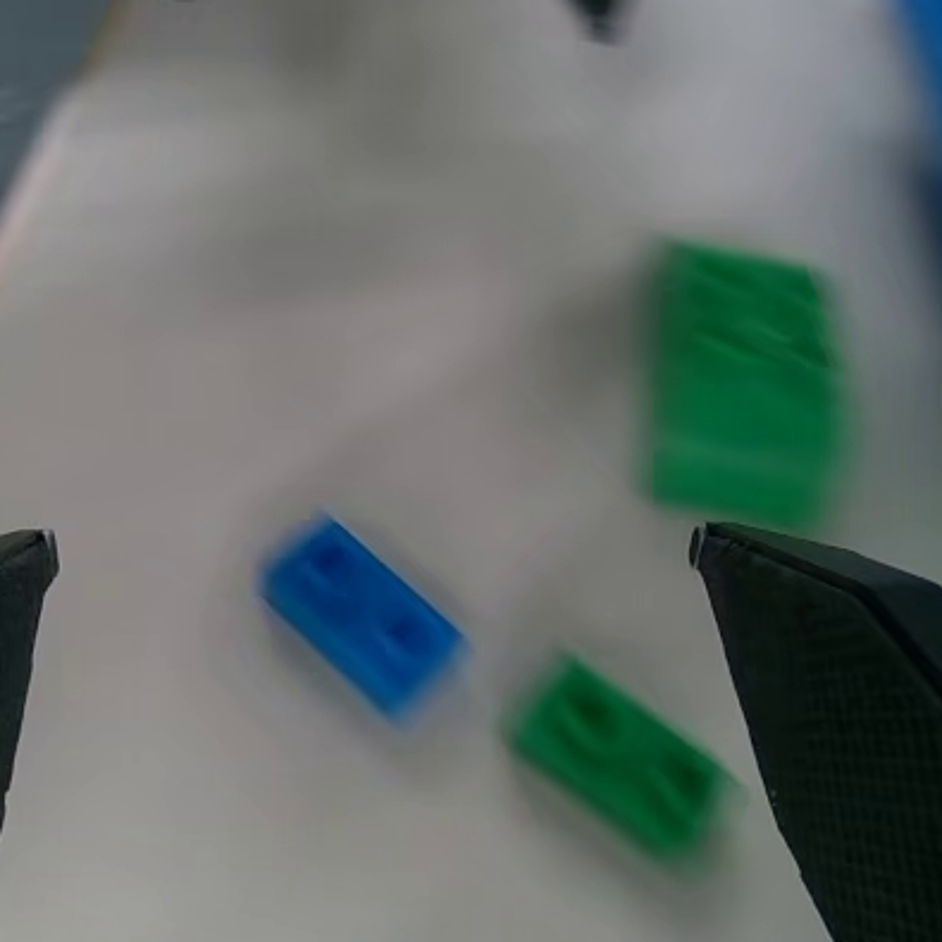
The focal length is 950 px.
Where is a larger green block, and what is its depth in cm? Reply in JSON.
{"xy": [747, 435], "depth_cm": 16.9}
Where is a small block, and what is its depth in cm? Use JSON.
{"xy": [373, 626], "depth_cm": 15.1}
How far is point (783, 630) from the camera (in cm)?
8.4
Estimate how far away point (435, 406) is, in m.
0.184
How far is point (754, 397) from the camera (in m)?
0.172
